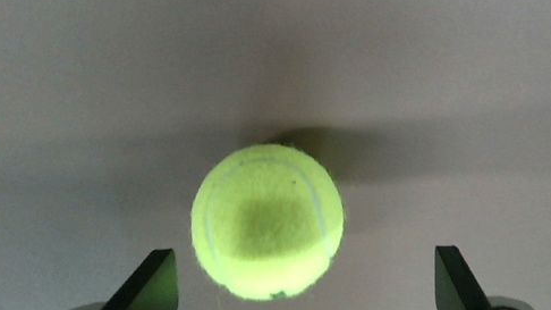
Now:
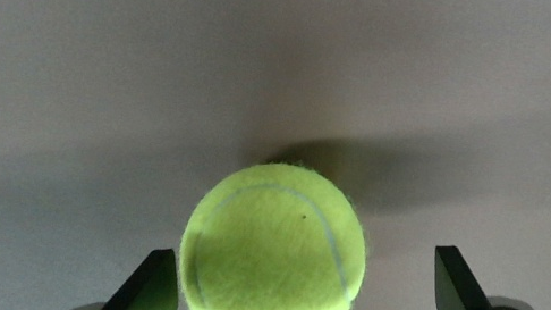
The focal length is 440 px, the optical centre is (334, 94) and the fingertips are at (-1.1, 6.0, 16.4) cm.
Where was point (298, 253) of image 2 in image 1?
[289, 209]
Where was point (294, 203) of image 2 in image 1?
[286, 172]
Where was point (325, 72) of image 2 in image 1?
[318, 69]
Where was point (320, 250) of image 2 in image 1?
[307, 208]
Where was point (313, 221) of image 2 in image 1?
[301, 186]
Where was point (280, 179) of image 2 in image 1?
[275, 155]
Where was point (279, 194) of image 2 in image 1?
[274, 165]
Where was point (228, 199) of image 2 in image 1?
[233, 168]
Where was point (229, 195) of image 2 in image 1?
[234, 166]
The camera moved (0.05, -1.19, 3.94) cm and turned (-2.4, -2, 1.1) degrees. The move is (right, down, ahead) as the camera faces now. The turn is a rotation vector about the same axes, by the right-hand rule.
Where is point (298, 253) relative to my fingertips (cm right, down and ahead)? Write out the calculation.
Same point in image 1: (289, 209)
Lens distortion: small
Corrected for the turn = (289, 209) rotated by (2.4, 2, -1.1) degrees = (307, 190)
Disparity in y = 190 - 253 = -63 px
Pixels from centre = 190 - 94 = 96 px
Depth = (focal length · move down - pixels from centre · move ahead) / disparity = (440 · (-1.19) - 96 · 3.94) / (-63) = (-523.6 - 378.24) / (-63) = -901.84 / (-63) = 14.3 cm
Right of the camera = (x - centre x) · depth / focal length = (298 - 334) · 14.3 / 440 = -1.2 cm
Down from the camera = (y - centre y) · depth / focal length = (253 - 94) · 14.3 / 440 = 5.2 cm
From the fingertips = (right, down, depth) - fingertips = (-1.2, 5.2, 14.3) - (-1.1, 6.0, 16.4) = (-0.1, -0.8, -2.1) cm
Would closing now pinch that exact spot? maybe
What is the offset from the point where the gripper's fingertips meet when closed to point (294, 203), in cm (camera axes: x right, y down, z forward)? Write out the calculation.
Same point in image 1: (286, 172)
Lens distortion: small
Corrected for the turn = (286, 172) rotated by (2.4, 2, -1.1) degrees = (303, 154)
Disparity in y = 154 - 203 = -49 px
Pixels from centre = 154 - 94 = 60 px
Depth = (focal length · move down - pixels from centre · move ahead) / disparity = (440 · (-1.19) - 60 · 3.94) / (-49) = (-523.6 - 236.4) / (-49) = -760 / (-49) = 15.5 cm
Right of the camera = (x - centre x) · depth / focal length = (294 - 334) · 15.5 / 440 = -1.4 cm
Down from the camera = (y - centre y) · depth / focal length = (203 - 94) · 15.5 / 440 = 3.8 cm
From the fingertips = (right, down, depth) - fingertips = (-1.4, 3.8, 15.5) - (-1.1, 6.0, 16.4) = (-0.3, -2.2, -0.9) cm
Would closing now pinch that exact spot? no
